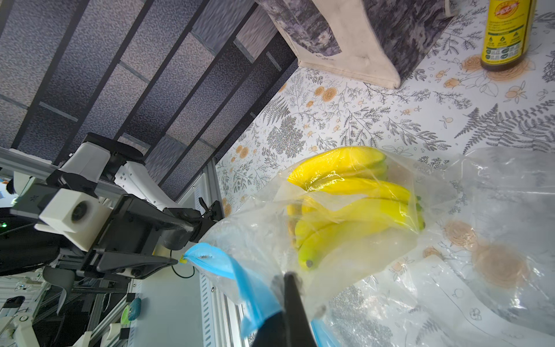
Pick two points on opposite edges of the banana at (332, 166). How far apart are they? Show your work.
Physical size: about 13.2 cm
Edge pixels: (290, 174), (385, 157)
Apparent size = sqrt((385 - 290)^2 + (174 - 157)^2) = 97 px
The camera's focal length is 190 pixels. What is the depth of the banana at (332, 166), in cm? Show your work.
Depth = focal length * physical size / apparent size = 190 * 13.2 / 97 = 25.9 cm
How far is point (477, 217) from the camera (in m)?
0.234
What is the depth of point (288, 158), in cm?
48.3
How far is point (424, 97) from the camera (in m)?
0.330
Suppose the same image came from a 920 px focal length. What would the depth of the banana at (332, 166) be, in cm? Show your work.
Depth = focal length * physical size / apparent size = 920 * 13.2 / 97 = 125.2 cm
